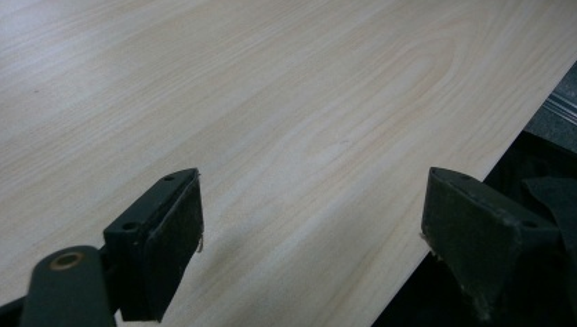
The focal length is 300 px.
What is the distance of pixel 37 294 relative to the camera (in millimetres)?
53

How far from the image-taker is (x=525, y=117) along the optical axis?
16.2 cm

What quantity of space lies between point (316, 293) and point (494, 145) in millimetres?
118

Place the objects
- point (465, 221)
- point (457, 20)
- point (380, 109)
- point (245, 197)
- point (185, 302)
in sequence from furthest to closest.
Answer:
point (457, 20) > point (380, 109) > point (245, 197) > point (185, 302) > point (465, 221)

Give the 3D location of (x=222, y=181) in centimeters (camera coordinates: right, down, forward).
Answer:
(-2.9, 0.8, 13.3)

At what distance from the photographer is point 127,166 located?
13.3 cm

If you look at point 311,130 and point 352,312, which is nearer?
point 352,312

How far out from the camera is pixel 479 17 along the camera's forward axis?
0.667 feet

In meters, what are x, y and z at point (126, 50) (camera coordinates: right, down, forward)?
(-0.092, -0.064, 0.168)

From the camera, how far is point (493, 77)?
175mm

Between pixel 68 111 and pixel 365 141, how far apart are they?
0.480ft

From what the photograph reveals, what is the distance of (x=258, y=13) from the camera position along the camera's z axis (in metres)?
0.191

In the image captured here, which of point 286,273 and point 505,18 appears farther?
point 505,18

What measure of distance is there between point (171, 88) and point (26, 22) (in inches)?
4.07

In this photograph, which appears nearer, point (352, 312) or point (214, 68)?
point (352, 312)

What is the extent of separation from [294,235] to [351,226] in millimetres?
24

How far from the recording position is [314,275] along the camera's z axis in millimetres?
116

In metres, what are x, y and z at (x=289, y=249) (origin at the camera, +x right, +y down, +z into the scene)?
(0.000, 0.034, 0.120)

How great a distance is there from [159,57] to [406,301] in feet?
0.560

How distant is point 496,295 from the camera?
64mm

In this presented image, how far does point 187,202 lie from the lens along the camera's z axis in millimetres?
85

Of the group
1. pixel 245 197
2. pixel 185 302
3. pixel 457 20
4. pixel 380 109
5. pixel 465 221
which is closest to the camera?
pixel 465 221
